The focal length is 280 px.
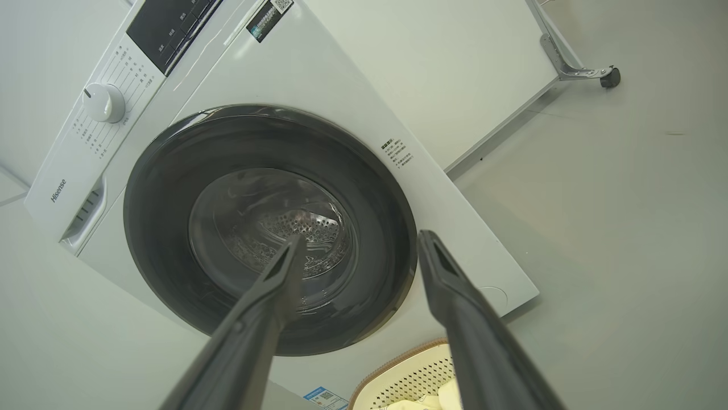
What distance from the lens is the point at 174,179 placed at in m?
0.416

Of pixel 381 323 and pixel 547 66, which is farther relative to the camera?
pixel 547 66

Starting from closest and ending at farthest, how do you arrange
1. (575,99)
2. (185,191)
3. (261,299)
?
(261,299) → (185,191) → (575,99)

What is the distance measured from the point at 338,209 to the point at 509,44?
93.4cm

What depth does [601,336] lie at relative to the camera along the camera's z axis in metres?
0.466

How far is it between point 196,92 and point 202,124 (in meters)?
0.055

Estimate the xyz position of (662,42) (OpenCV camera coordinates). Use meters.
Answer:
(0.957, -0.513, 0.840)

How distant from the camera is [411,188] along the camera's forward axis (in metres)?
0.455

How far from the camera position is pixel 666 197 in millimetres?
540

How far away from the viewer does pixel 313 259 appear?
0.555 metres

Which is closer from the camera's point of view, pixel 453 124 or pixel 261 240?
pixel 261 240

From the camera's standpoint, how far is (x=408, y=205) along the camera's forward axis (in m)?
0.429

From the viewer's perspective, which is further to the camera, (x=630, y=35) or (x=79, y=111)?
(x=630, y=35)

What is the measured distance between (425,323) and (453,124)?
0.760m

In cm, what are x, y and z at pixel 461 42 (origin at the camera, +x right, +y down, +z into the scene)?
(34.3, -55.1, 96.1)

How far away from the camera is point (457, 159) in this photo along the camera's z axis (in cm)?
112.2

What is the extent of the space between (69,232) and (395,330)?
0.618 meters

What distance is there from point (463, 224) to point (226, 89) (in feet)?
1.373

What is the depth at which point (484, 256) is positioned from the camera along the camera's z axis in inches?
20.41

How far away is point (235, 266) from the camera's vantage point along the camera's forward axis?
54.9 cm

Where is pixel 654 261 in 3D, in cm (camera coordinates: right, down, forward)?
(52.0, 10.1, 48.2)

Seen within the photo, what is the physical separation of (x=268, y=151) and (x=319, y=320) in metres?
0.329

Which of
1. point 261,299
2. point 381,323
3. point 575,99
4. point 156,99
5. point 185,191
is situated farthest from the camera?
point 575,99
